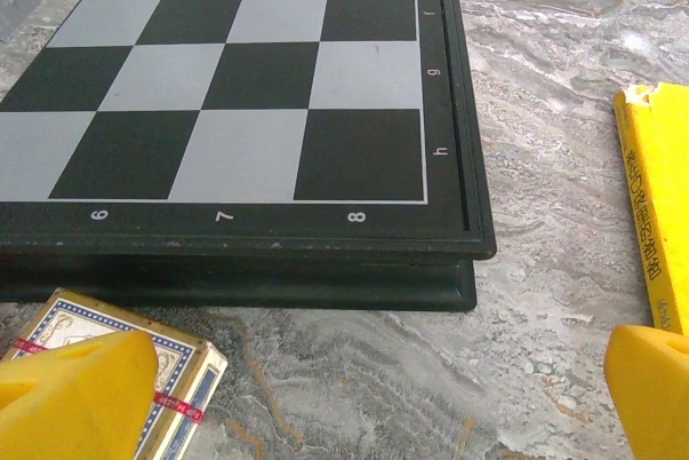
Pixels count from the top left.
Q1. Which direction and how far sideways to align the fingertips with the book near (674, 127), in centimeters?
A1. Right 12.6cm.

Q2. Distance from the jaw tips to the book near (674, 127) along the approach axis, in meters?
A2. 0.113m.

